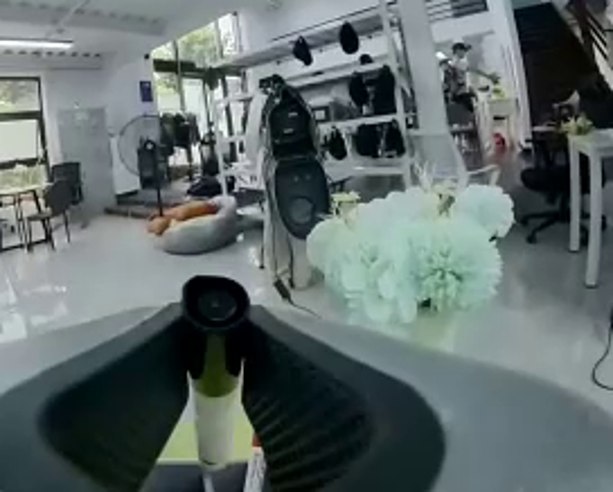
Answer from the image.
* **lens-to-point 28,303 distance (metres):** 2.13
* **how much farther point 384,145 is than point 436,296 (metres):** 2.39
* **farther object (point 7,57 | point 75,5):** point 7,57
